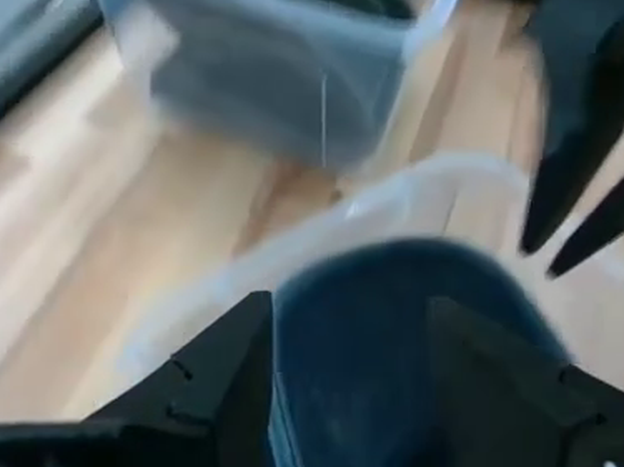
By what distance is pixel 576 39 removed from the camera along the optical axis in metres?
0.15

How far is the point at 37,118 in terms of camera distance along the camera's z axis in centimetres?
44.1

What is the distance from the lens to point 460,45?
53.4 cm

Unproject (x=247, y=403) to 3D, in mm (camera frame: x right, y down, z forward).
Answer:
(-9, 24, 76)

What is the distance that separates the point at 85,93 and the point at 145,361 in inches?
10.09

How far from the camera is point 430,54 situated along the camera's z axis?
0.52 meters

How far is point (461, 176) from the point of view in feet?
1.44

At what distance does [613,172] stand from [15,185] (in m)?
0.48

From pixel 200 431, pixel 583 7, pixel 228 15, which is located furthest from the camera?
pixel 228 15

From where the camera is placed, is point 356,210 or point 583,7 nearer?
point 583,7

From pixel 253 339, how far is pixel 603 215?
0.14 metres

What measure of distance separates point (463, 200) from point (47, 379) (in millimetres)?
316

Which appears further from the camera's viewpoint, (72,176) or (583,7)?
(72,176)

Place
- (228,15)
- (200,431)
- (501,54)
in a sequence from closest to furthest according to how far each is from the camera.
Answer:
(200,431) < (228,15) < (501,54)

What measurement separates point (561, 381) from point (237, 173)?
367 mm

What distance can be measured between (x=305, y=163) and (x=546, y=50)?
278mm

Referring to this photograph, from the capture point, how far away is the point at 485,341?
84 mm

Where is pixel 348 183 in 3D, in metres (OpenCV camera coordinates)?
(0.029, -0.039, 0.423)

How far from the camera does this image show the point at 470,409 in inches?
3.37

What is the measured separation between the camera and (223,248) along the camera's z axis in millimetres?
382

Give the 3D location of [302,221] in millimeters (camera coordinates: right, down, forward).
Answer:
(-7, -9, 399)

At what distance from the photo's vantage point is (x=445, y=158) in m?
0.45

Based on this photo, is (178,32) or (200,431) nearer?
(200,431)
